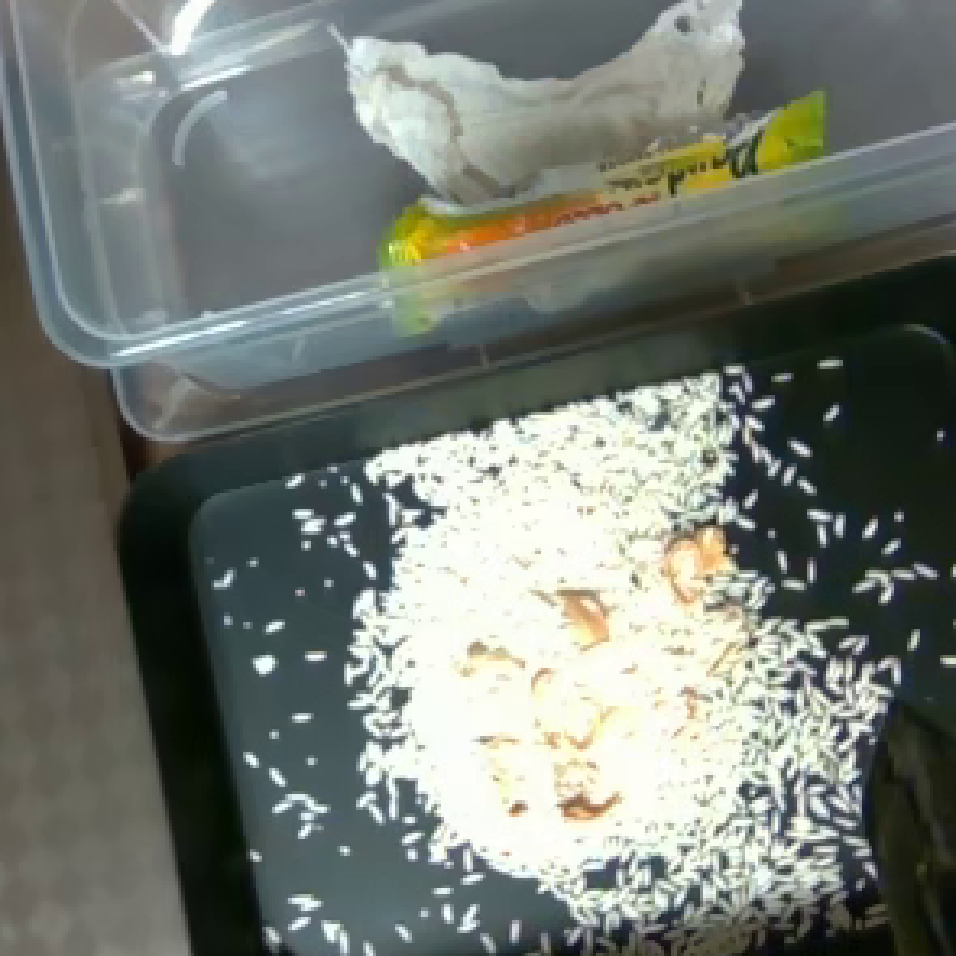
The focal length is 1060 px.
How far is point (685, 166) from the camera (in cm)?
31.6
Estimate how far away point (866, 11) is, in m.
0.346
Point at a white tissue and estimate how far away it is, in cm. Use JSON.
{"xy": [478, 128], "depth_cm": 33.0}
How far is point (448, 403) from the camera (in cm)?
33.2
